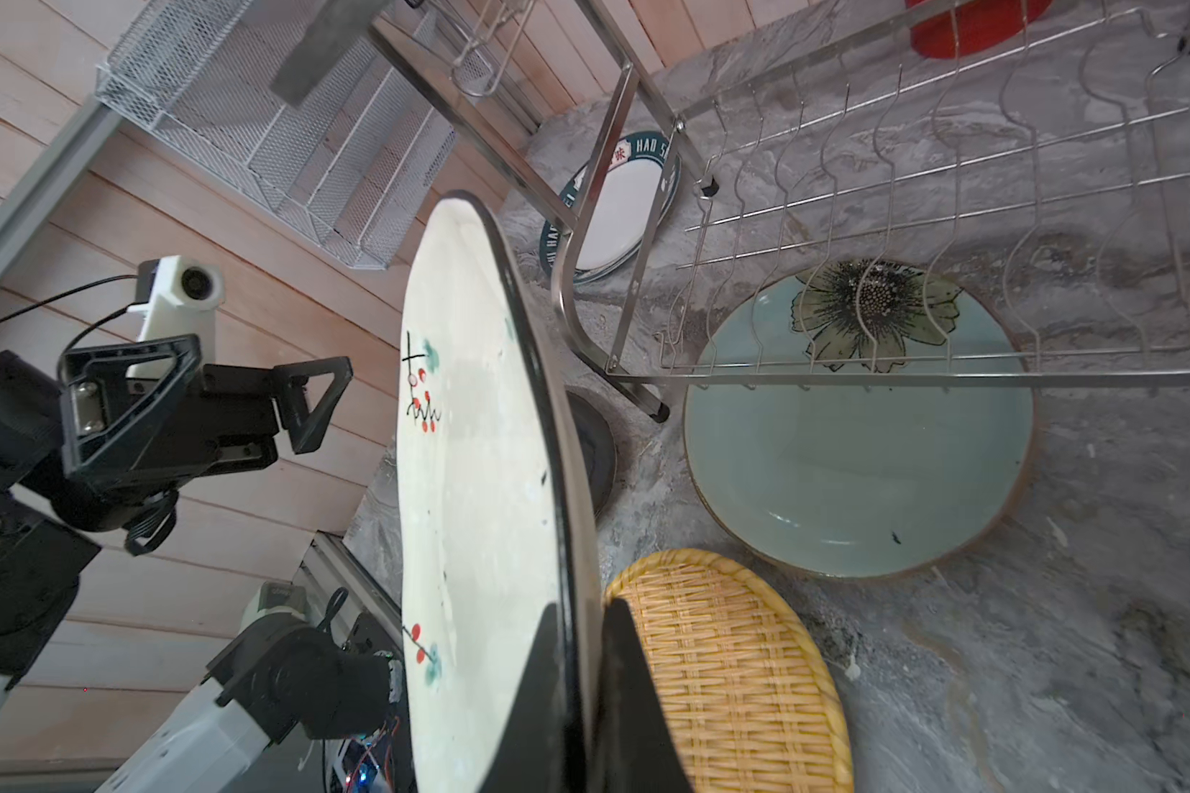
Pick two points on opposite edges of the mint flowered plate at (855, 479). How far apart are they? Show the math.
Physical span ≈ 19.2 cm
Edge pixels: (794, 275), (918, 565)
Span in the image = √((918 - 794)² + (565 - 275)²) = 315 px
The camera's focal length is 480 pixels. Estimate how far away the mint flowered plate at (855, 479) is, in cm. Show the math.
Distance = focal length × physical span / span in the image = 480 × 19.2 / 315 = 29.3 cm
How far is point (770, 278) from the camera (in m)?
0.400
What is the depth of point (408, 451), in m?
0.220
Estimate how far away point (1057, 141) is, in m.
0.305
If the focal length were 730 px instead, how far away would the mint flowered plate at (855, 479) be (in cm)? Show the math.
Distance = focal length × physical span / span in the image = 730 × 19.2 / 315 = 44.5 cm
